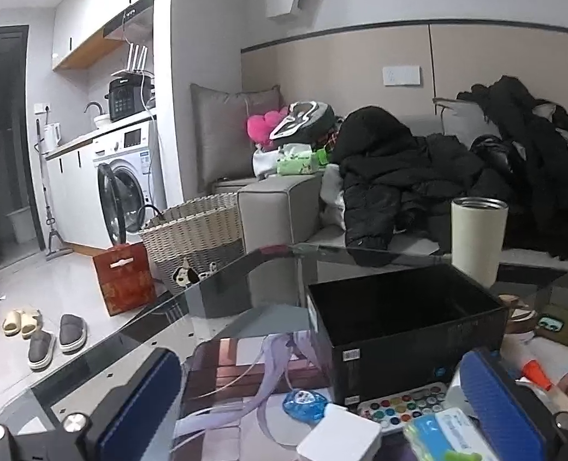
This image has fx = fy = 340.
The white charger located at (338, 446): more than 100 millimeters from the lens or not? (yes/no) Yes.
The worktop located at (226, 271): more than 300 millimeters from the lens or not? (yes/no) Yes.
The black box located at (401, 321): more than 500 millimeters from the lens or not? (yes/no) No.
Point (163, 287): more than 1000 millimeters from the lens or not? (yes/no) Yes.
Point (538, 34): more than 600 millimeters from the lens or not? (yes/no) Yes.
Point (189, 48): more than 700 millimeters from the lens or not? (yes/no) Yes.
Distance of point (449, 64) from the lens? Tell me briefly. Maybe 1218 millimeters.
